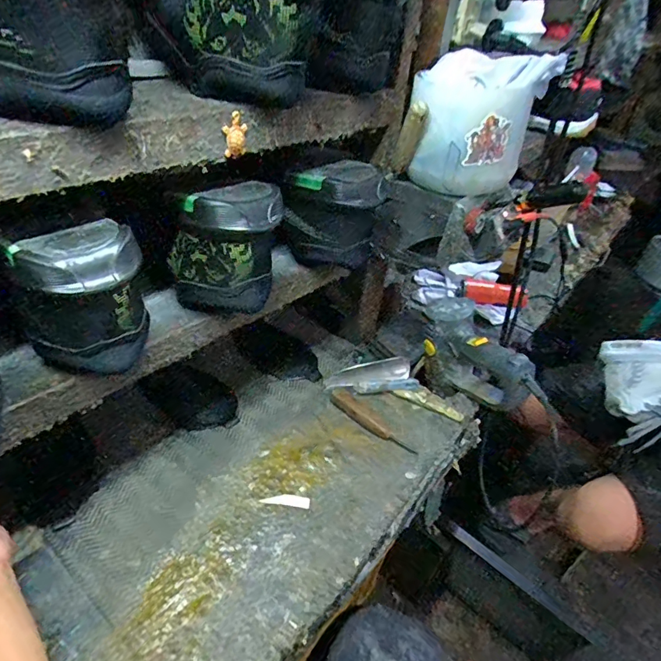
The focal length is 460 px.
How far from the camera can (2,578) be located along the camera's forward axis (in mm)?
392

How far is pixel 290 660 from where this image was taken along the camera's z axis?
0.423 m

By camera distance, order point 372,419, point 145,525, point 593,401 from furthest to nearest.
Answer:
point 593,401, point 372,419, point 145,525

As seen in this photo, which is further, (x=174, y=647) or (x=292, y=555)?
(x=292, y=555)

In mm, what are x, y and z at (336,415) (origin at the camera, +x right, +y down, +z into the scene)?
(8, 119, 646)

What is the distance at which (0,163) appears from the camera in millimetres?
286

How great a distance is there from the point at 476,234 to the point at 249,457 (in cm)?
40.1

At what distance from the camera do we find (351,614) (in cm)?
47.6

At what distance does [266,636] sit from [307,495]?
0.148m

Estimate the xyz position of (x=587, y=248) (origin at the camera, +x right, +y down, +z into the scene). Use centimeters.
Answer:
(65.7, -21.0, 117.1)

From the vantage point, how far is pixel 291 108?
439 millimetres

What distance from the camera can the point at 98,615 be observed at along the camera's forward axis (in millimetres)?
434

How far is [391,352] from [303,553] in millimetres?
375

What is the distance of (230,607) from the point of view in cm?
44.4

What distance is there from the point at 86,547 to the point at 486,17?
0.755 metres

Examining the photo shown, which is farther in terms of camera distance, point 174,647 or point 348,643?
point 348,643

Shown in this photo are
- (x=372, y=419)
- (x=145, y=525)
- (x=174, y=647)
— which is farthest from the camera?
(x=372, y=419)

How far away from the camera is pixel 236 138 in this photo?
404 mm

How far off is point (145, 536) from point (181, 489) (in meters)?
0.062

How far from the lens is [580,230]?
119.7cm

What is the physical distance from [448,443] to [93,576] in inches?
17.74

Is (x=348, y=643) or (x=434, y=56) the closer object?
(x=348, y=643)

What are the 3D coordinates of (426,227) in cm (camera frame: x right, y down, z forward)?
(12.7, -13.7, 60.8)
